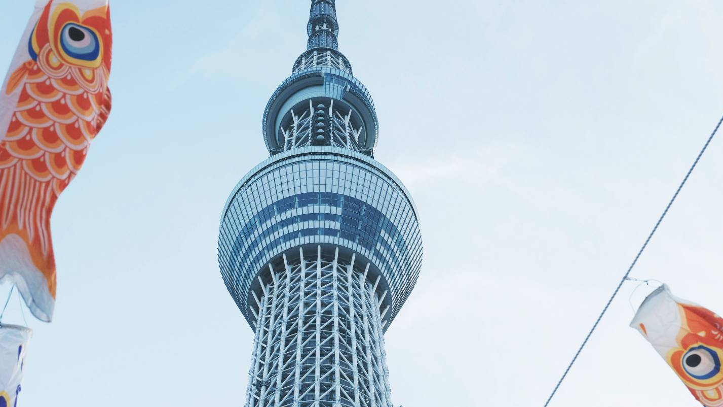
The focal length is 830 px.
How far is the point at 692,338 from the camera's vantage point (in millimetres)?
24171

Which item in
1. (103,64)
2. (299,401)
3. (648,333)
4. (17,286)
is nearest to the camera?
(17,286)

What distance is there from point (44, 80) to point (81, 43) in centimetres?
133

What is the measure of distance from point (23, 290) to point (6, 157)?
120 inches

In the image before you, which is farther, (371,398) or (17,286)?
(371,398)

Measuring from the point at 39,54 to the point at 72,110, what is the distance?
1.63 meters

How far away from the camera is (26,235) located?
55.7ft

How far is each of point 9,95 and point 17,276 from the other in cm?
437

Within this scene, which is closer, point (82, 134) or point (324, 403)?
point (82, 134)

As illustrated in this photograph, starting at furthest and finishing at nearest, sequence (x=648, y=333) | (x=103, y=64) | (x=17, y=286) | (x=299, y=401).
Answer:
(x=299, y=401), (x=648, y=333), (x=103, y=64), (x=17, y=286)

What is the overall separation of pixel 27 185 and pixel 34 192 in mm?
201

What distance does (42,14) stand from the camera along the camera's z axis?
19.5 m

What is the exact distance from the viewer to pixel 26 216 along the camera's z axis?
56.3 feet

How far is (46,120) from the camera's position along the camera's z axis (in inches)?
718

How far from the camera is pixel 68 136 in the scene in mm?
18352

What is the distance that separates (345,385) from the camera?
79928 mm

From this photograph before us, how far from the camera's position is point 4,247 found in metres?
16.6

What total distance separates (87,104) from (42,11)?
273cm

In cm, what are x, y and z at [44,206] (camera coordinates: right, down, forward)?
(-673, 6, 1758)

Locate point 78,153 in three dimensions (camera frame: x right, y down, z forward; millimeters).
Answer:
(-6307, -1126, 18434)

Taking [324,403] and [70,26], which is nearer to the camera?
[70,26]

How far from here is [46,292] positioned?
16.7 m

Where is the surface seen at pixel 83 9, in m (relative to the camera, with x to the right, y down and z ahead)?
(-6.59, -4.60, 19.58)
